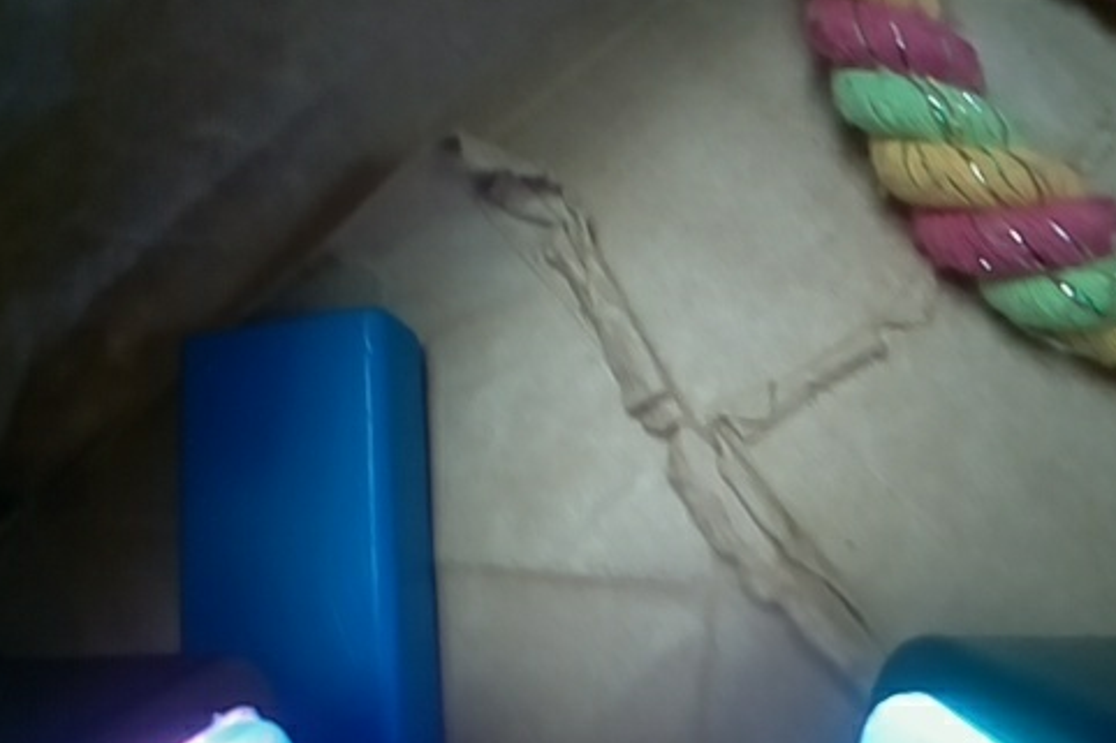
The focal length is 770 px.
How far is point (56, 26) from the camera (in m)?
0.088
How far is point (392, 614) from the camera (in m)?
0.093
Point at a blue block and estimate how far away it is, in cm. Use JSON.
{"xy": [306, 515], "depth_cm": 9.7}
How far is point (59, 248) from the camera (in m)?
0.104
